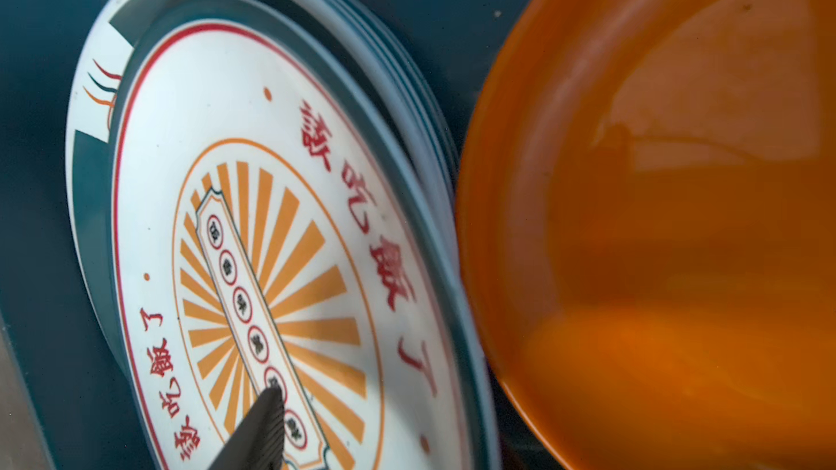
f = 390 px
am I lined up on the orange plate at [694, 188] to within 5 cm No.
The orange plate: still ahead of the fingertips after they advance 4 cm in the direction they face? No.
